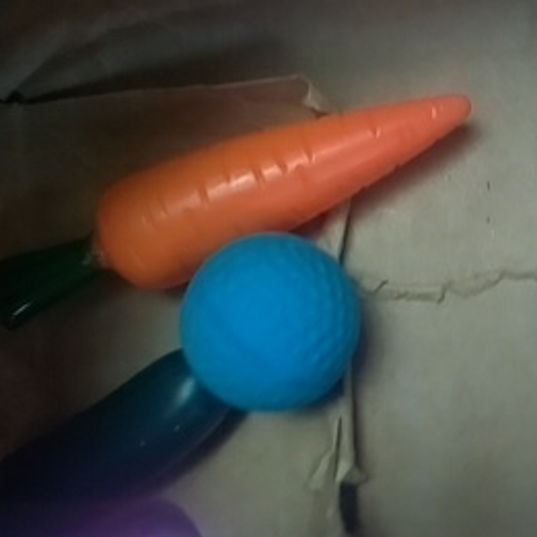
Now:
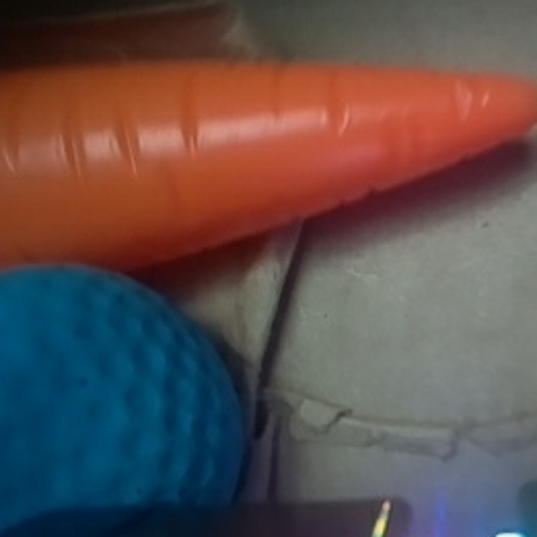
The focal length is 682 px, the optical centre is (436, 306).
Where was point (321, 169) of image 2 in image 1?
[370, 159]
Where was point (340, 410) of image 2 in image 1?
[382, 281]
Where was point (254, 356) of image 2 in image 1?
[335, 257]
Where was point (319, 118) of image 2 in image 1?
[367, 134]
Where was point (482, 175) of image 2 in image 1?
[445, 152]
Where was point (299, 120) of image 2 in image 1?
[357, 136]
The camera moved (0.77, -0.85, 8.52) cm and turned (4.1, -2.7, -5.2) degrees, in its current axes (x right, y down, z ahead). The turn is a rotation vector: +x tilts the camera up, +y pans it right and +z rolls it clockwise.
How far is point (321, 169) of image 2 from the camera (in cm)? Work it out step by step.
Same point in image 1: (370, 159)
Lens distortion: small
With the camera's turn undone = (370, 159) rotated by (-4.1, 2.7, 5.2) degrees = (414, 206)
Parallax in x = 414 − 321 = 93 px
Pixels from centre = 414 − 436 = -22 px
Depth = (focal length × move right − pixels from centre × move ahead) ÷ parallax = (682 × 0.77 − (-22) × 8.52) ÷ 93 = (525.14 − (-187.44)) ÷ 93 = 712.58 ÷ 93 = 7.7 cm
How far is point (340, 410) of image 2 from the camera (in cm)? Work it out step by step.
Same point in image 1: (382, 281)
Lens distortion: small
With the camera's turn undone = (382, 281) rotated by (-4.1, 2.7, 5.2) degrees = (414, 326)
Parallax in y = 326 − 410 = -84 px
Pixels from centre = 326 − 306 = 20 px
Depth = (focal length × move down − pixels from centre × move ahead) ÷ parallax = (682 × (-0.85) − 20 × 8.52) ÷ (-84) = (-579.7 − 170.4) ÷ (-84) = -750.1 ÷ (-84) = 8.9 cm
